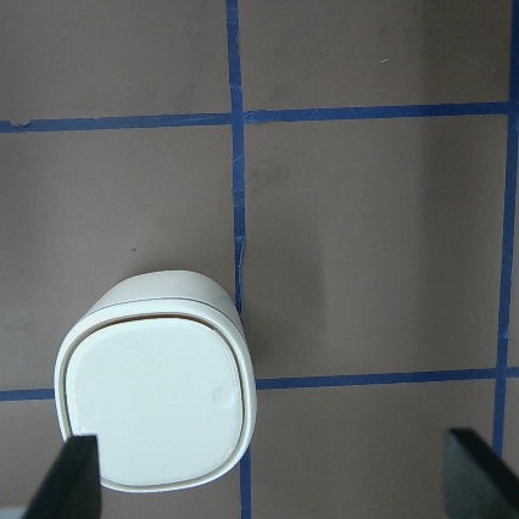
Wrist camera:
How far off is the trash can from the hand's fingertips? No need to be exact. Say it as you would aloud. -> twenty-one centimetres
